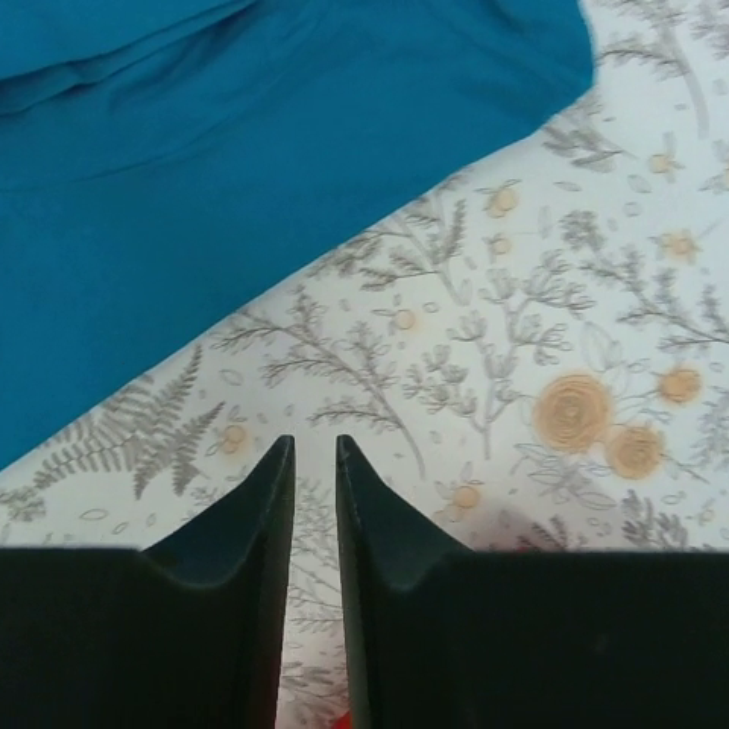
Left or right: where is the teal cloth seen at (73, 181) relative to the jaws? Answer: left
